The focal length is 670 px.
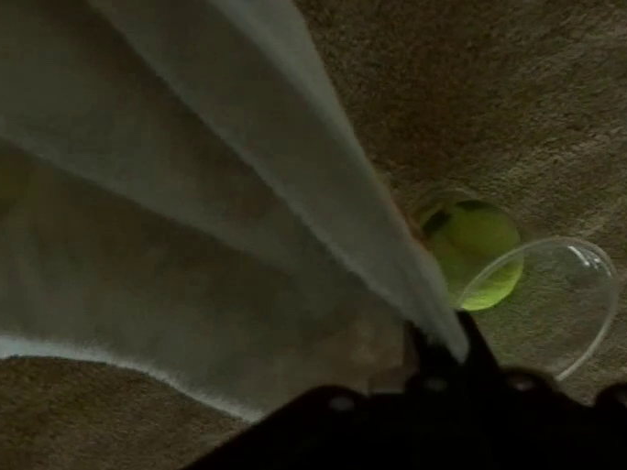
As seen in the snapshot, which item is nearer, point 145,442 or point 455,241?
point 455,241

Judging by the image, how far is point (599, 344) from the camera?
0.500m

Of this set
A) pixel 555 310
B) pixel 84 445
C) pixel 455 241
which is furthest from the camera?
pixel 555 310

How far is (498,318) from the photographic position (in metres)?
0.469

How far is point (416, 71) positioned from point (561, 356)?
0.271m

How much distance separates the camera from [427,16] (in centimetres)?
34.4

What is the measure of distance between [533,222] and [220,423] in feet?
0.818

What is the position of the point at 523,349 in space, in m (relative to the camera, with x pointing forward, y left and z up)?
(0.493, -0.156, -0.085)

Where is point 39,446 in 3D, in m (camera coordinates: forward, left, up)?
(0.421, 0.173, -0.134)

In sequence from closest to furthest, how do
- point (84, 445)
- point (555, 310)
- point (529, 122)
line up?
point (529, 122), point (84, 445), point (555, 310)

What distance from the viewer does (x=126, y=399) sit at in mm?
424

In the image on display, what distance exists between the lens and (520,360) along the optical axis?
0.499 meters

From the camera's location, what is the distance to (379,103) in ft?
1.181

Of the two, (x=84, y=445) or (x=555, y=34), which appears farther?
(x=84, y=445)

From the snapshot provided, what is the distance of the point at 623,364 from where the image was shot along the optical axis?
533 mm

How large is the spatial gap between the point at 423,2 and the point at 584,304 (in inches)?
10.34

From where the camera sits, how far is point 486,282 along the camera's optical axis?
13.97 inches

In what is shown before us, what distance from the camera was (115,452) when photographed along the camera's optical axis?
44.4cm

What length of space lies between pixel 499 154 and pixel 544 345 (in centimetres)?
17.6

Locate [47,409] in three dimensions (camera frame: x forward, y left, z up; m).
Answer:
(0.409, 0.163, -0.107)

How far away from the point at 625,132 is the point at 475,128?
105 mm

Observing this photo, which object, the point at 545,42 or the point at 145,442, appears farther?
the point at 145,442

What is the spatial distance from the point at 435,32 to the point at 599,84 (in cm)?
11.2
